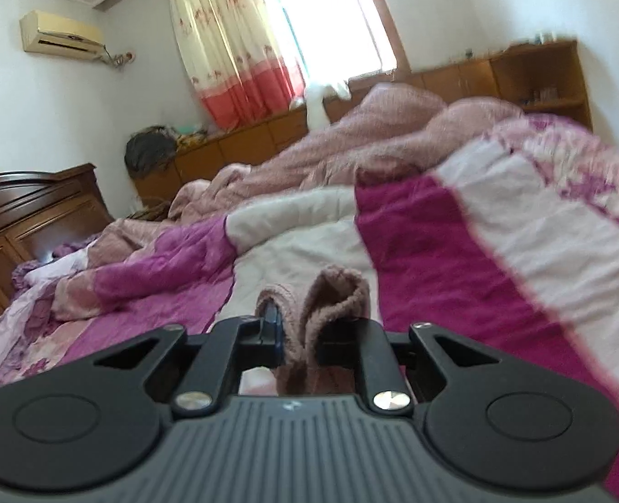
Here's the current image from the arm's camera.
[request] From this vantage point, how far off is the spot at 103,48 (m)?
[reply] Approximately 1.97 m
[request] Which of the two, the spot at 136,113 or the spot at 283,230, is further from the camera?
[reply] The spot at 136,113
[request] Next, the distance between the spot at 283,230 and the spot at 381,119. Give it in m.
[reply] Approximately 0.54 m
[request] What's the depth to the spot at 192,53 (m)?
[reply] Approximately 2.24 m
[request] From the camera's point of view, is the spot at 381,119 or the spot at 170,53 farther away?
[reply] The spot at 170,53
